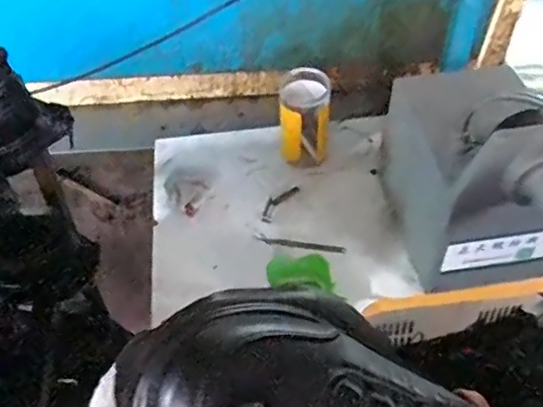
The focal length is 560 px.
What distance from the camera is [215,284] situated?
890 mm

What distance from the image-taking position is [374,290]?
87.0 cm

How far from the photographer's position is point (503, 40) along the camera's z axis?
1.21 m

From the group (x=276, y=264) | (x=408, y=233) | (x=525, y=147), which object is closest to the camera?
(x=525, y=147)

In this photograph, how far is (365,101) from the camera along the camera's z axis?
4.139 ft

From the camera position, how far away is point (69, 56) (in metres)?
1.19

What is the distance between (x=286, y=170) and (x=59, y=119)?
0.55m

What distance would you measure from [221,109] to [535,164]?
0.74 m

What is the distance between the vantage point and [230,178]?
1.01 meters

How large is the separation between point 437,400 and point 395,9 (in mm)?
990

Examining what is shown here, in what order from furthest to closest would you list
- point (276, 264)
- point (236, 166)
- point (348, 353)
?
point (236, 166), point (276, 264), point (348, 353)

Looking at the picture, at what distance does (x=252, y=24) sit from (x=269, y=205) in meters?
0.42

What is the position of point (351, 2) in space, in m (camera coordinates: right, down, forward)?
(0.163, -0.411, 1.145)

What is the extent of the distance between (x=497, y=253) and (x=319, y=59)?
61.1cm

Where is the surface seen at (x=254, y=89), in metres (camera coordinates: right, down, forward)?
(-0.037, -0.253, 1.247)

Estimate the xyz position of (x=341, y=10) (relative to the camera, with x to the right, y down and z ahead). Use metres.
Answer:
(0.145, -0.398, 1.156)

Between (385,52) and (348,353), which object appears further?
(385,52)

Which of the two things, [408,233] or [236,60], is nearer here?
[408,233]

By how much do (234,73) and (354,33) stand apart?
0.882 feet

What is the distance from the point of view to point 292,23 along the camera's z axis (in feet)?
3.84

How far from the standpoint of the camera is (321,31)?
3.888 feet

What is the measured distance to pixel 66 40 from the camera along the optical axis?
3.863 ft

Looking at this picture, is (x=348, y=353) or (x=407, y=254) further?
(x=407, y=254)
